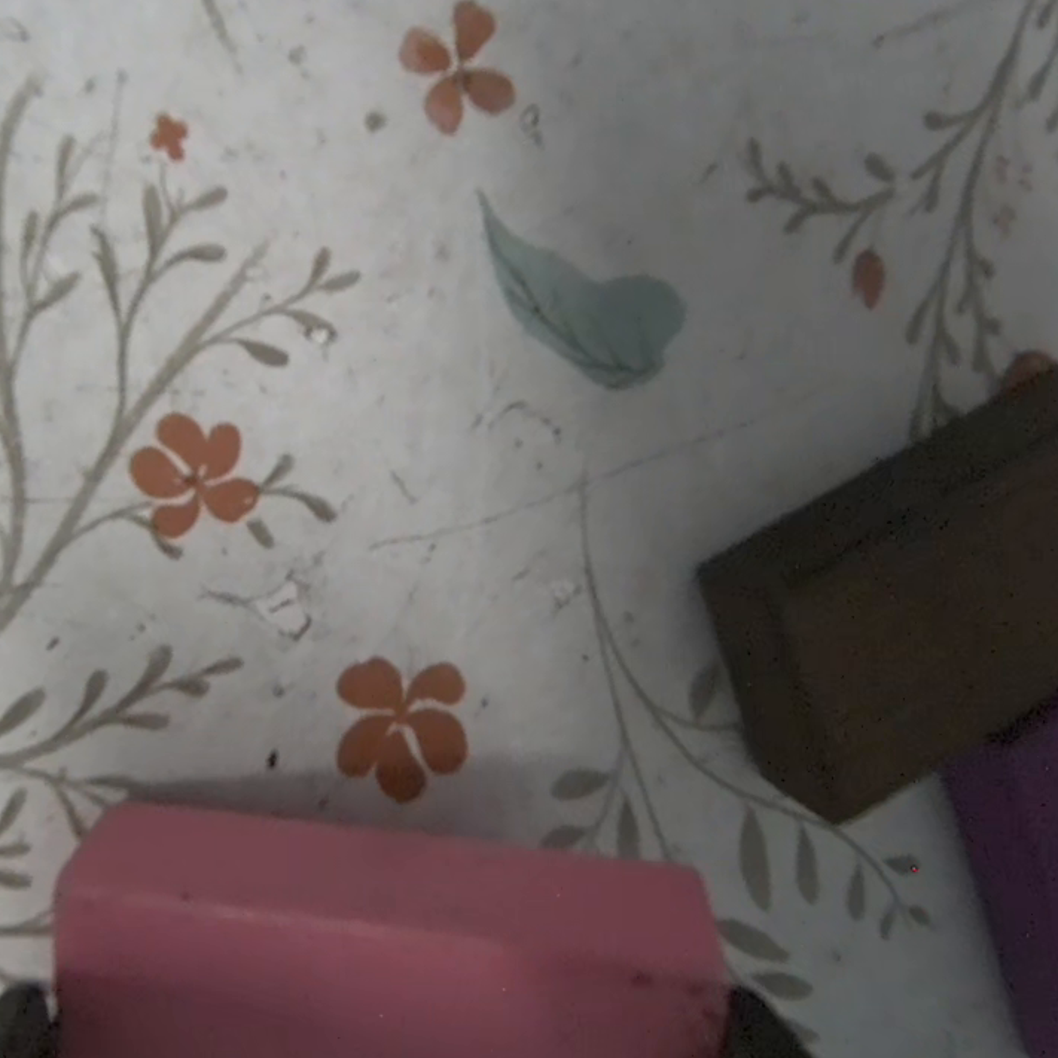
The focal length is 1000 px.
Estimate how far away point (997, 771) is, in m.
0.13
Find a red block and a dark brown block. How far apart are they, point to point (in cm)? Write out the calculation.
Red block: pixel (406, 1021), depth ≈ 8.8 cm
Dark brown block: pixel (1002, 555), depth ≈ 11.7 cm
Offset across the image ≈ 7.9 cm
Depth offset = 11.7 - 8.8 = 2.9 cm
Straight-line distance = sqrt(offset across the image^2 + depth offset^2) = sqrt(7.9^2 + 2.9^2) = 8.4 cm
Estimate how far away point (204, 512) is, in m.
0.10
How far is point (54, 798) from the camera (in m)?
0.10
